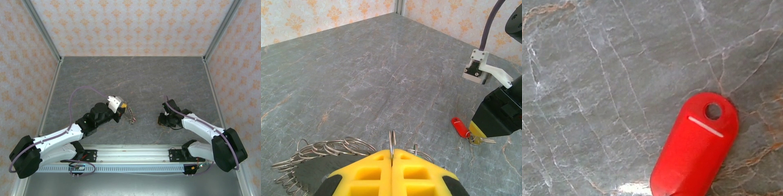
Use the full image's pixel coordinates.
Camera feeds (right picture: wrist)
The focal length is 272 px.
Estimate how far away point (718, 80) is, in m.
0.09
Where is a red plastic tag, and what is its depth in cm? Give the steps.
Position in the image: (694, 151)
Edge pixels: (667, 139), (721, 166)
Span in pixels = √((721 - 667)² + (166 - 139)²) = 60 px
Real span ≈ 2.2 cm
Depth = focal length · real span / span in pixels = 272 · 2.2 / 60 = 10.0 cm
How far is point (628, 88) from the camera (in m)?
0.10
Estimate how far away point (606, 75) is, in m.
0.11
